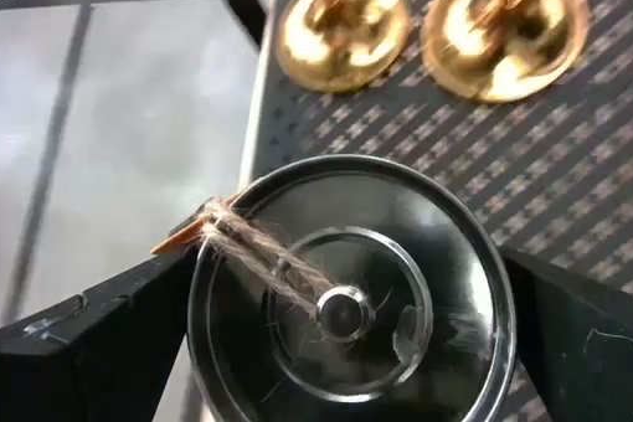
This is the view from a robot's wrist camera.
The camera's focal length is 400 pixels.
Q: How much do the fingers need to go left or right to get in line with the brass holder seen at (505,24)? No need to be exact. Use a full sentence.
A: Measured left/right from the fingertips, the brass holder seen at (505,24) sits 7 cm to the right.
Q: How far forward is the brass holder seen at (505,24), measured from the fingertips along where the gripper points? No need to be exact. Use a full sentence.
A: The axial distance from the jaws to the brass holder seen at (505,24) is 9 cm.
